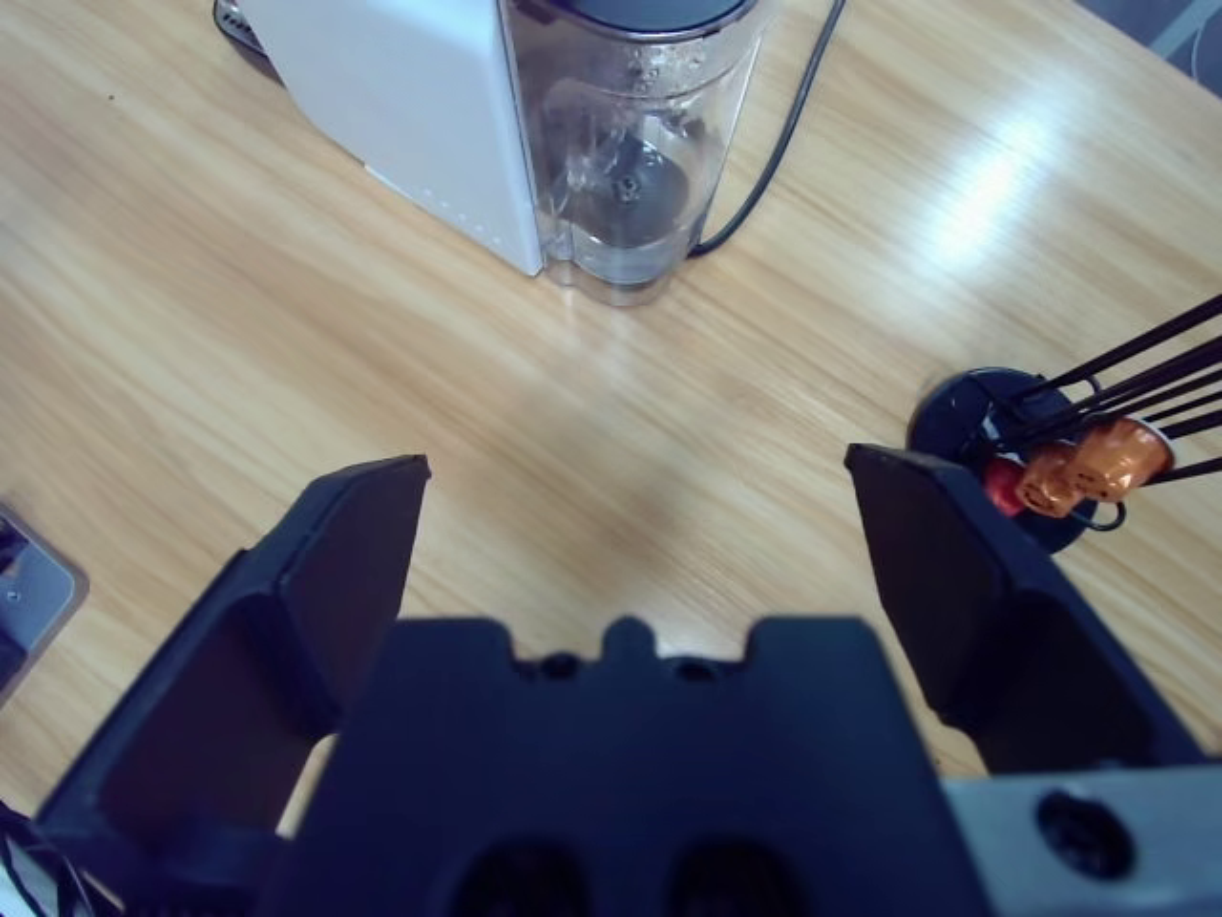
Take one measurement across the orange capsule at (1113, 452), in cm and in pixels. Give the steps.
True size ≈ 2.7 cm
Edges: (1096, 428), (1137, 488)
Apparent size = √((1137 − 1096)² + (488 − 428)²) = 73 px
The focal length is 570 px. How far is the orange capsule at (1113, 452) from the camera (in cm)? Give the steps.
Depth = focal length × true size / apparent size = 570 × 2.7 / 73 = 21.1 cm
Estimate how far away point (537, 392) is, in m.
0.319
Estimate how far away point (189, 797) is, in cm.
6.1
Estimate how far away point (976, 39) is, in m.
0.380
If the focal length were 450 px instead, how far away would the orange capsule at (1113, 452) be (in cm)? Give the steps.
Depth = focal length × true size / apparent size = 450 × 2.7 / 73 = 16.6 cm
